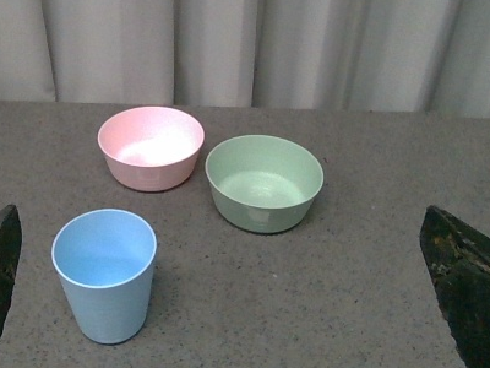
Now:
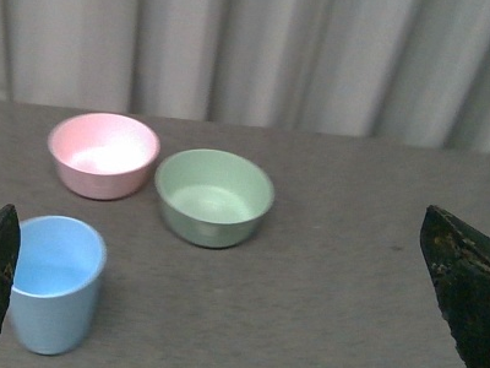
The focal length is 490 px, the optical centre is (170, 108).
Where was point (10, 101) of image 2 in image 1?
[58, 101]
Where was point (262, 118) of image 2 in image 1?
[310, 100]
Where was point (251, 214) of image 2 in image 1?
[303, 197]
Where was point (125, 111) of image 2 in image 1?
[170, 103]
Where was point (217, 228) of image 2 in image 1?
[269, 213]
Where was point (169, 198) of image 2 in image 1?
[219, 186]
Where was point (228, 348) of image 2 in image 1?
[288, 333]
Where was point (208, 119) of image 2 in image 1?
[254, 105]
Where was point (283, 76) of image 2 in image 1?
[328, 56]
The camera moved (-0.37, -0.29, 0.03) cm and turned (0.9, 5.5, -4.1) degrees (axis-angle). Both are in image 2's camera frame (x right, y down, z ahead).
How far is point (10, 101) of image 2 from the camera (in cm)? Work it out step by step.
Match in image 1: (58, 101)
Lens distortion: small
Corrected for the turn = (58, 101) rotated by (-0.9, -5.5, 4.1) degrees = (8, 99)
Parallax in x = 8 - 10 = -2 px, too small to triangulate
Estimated depth ≈ 68.8 cm
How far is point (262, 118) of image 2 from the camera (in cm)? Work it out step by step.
Match in image 1: (310, 100)
Lens distortion: small
Corrected for the turn = (310, 100) rotated by (-0.9, -5.5, 4.1) degrees = (260, 116)
Parallax in x = 260 - 262 = -2 px, too small to triangulate
Estimated depth ≈ 70.4 cm
